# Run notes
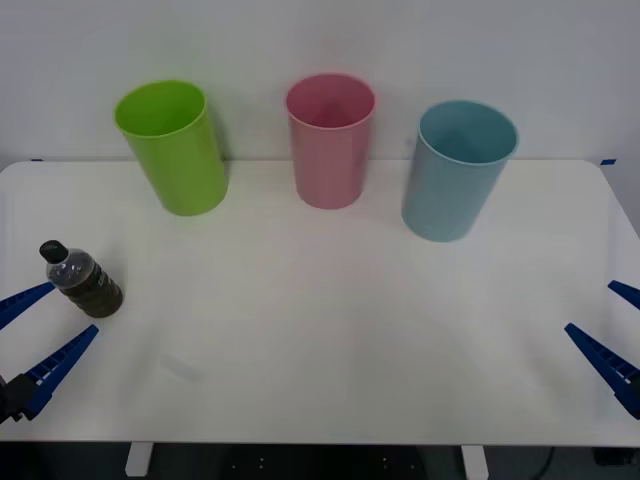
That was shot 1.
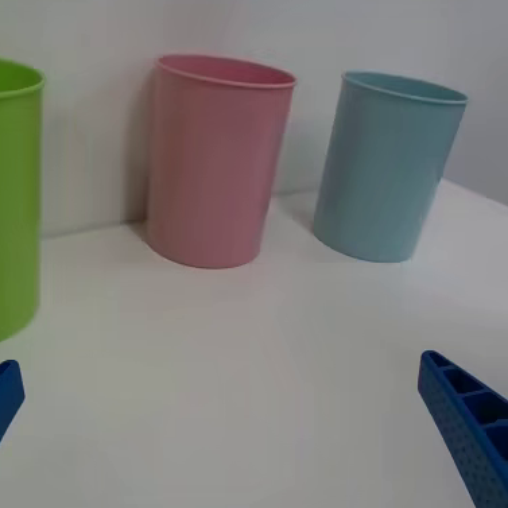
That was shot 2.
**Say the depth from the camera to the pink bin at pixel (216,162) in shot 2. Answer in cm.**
56.3 cm

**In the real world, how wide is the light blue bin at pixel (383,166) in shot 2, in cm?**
14.5 cm

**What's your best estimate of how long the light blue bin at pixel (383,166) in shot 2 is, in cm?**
26.7 cm

